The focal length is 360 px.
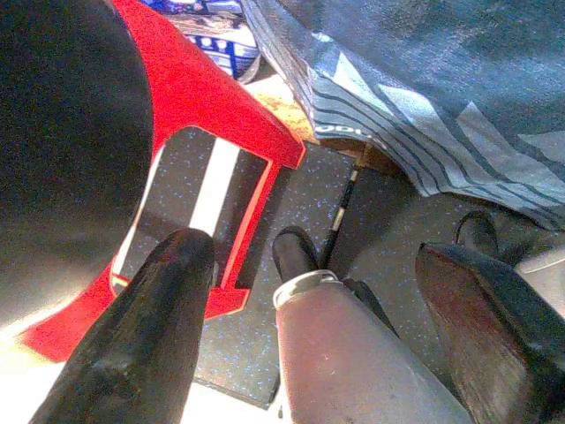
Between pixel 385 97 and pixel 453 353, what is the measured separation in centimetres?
29.1

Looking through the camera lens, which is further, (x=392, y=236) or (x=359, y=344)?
(x=392, y=236)

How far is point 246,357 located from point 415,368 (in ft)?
1.79

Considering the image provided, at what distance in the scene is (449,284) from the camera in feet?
0.27

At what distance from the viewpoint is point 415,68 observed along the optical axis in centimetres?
26.8

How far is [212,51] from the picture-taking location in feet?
1.81

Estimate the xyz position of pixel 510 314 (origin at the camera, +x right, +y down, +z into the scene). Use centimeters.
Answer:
(4.1, 1.9, 6.4)

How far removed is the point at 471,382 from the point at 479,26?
202mm

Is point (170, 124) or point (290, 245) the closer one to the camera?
point (170, 124)

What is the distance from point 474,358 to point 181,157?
59.6cm

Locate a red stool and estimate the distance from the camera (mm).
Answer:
(212, 96), 275 mm

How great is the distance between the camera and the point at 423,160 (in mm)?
488

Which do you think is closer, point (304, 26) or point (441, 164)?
point (304, 26)

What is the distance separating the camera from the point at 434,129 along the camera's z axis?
1.174 feet

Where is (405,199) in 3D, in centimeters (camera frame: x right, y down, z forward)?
(21.7, -2.2, 65.1)

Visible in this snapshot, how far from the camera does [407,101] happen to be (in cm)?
32.7

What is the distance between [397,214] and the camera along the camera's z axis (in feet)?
2.15

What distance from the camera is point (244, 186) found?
0.60 meters
